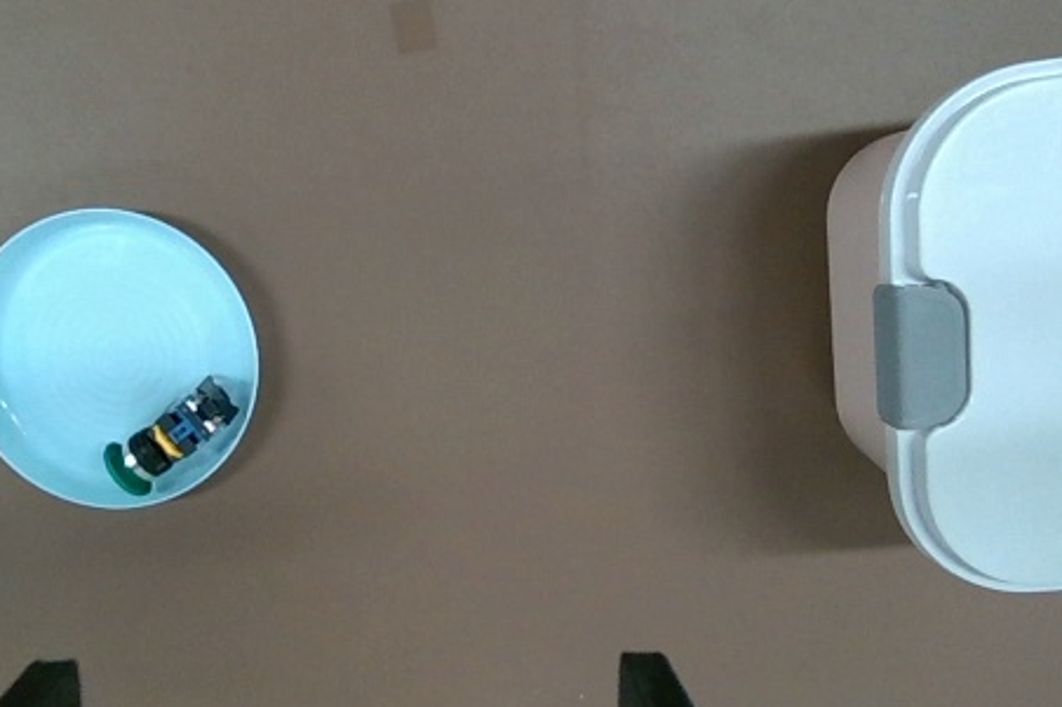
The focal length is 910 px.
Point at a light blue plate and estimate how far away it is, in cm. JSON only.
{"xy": [78, 334], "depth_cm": 56.3}
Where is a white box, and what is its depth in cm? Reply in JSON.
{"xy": [1039, 348], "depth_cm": 38.8}
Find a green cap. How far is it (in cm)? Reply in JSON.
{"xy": [167, 440], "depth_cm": 53.1}
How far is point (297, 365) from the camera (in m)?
0.561
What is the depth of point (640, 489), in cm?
56.2
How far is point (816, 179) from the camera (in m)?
0.529
